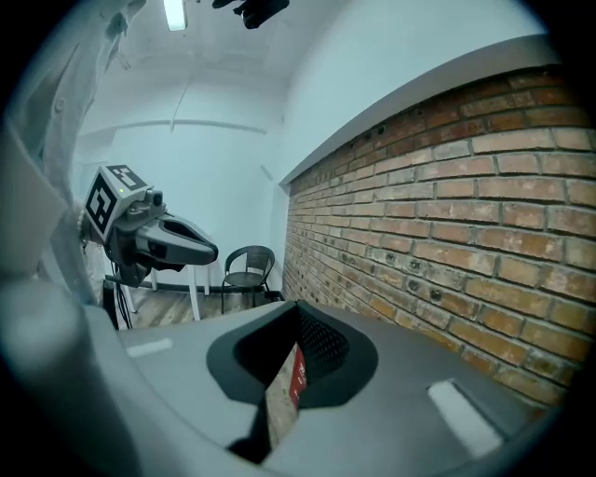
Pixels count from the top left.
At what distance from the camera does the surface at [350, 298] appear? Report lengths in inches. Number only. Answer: 24.0
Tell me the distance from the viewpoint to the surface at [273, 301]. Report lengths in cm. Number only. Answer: 161.9
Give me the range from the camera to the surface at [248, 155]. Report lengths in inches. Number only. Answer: 59.9
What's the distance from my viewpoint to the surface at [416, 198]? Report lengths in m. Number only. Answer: 0.365
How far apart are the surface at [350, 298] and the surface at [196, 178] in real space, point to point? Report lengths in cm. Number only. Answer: 187.1
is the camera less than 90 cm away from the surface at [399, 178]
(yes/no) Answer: yes
